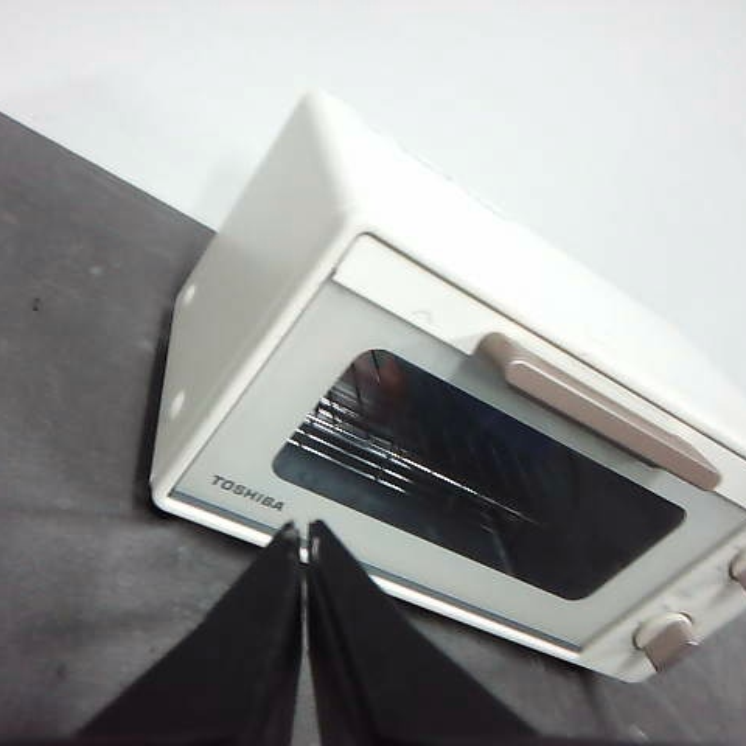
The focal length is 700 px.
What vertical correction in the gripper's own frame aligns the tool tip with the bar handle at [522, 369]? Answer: Move the gripper 2.7 centimetres down.
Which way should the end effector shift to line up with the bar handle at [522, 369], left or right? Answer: Hmm, right.
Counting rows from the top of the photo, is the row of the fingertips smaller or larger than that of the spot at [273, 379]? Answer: The row number is larger for the fingertips.
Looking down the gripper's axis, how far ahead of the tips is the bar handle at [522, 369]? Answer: 16.1 centimetres.
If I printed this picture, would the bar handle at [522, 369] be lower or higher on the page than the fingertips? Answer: In the picture, the bar handle at [522, 369] appears higher than the fingertips.
